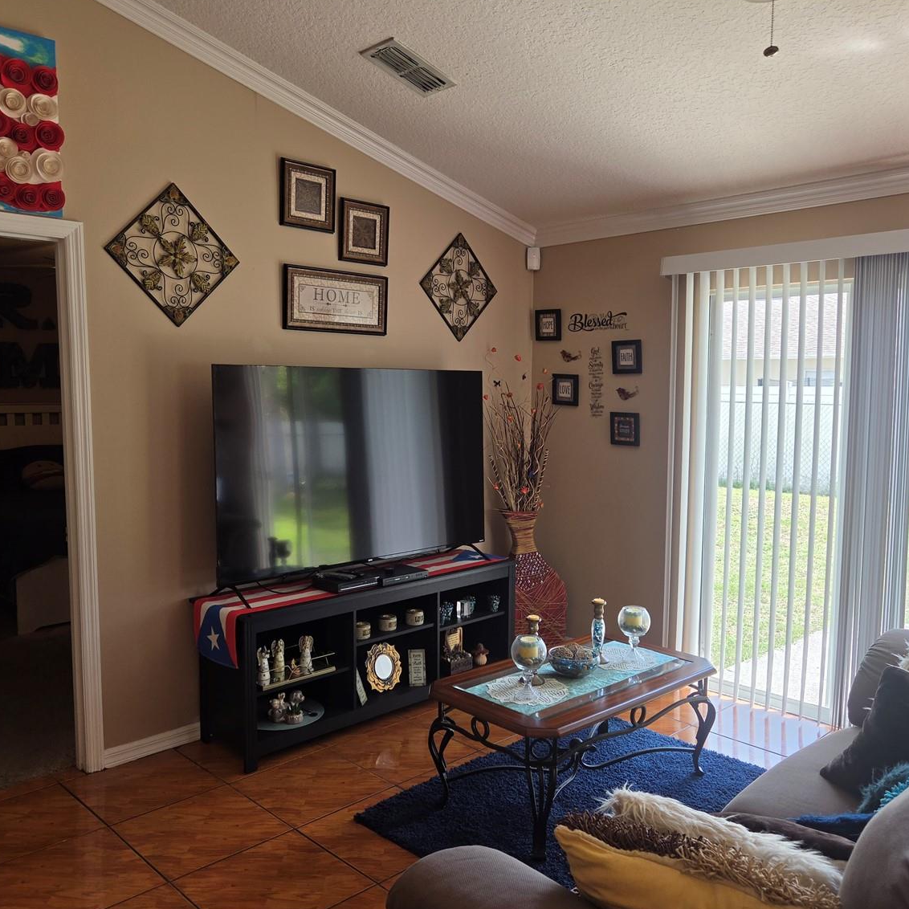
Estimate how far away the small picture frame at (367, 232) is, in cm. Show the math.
Edges: (363, 201), (363, 264)
Physical span ≈ 30.2 cm
Apparent span = 264 - 201 = 63 px
Focal length ≈ 850 px
Depth = focal length * physical span / apparent span = 850 * 30.2 / 63 = 407.5 cm
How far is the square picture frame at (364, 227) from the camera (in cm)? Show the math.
Edges: (364, 201), (364, 264)
Physical span ≈ 30.2 cm
Apparent span = 264 - 201 = 63 px
Depth = focal length * physical span / apparent span = 850 * 30.2 / 63 = 407.5 cm
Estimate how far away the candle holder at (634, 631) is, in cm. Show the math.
Edges: (634, 605), (634, 662)
Physical span ≈ 21.7 cm
Apparent span = 662 - 605 = 57 px
Depth = focal length * physical span / apparent span = 850 * 21.7 / 57 = 323.6 cm
